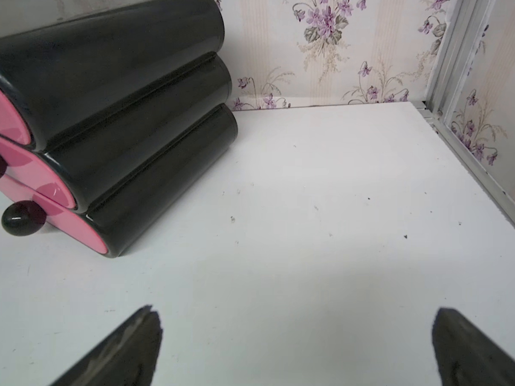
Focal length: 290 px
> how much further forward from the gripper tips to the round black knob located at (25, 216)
14.4 cm
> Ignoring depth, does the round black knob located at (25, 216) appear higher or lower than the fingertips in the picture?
higher
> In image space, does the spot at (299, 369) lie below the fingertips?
yes
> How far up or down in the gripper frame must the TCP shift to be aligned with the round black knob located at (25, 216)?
down by 6.9 cm
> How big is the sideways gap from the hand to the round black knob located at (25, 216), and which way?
left by 23.9 cm
